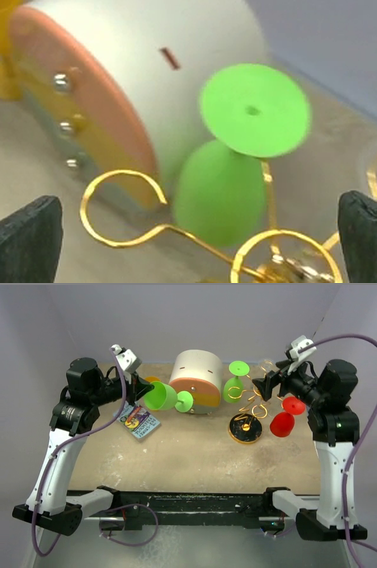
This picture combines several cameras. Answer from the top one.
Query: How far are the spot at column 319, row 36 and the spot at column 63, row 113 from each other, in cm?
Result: About 39.1 cm
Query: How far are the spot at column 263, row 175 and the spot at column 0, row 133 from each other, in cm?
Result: About 39.6 cm
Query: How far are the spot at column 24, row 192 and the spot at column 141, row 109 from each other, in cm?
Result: About 27.0 cm
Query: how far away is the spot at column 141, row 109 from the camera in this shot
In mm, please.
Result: About 415 mm
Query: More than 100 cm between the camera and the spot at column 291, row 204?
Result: No
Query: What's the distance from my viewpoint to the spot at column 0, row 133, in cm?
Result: About 65.1 cm
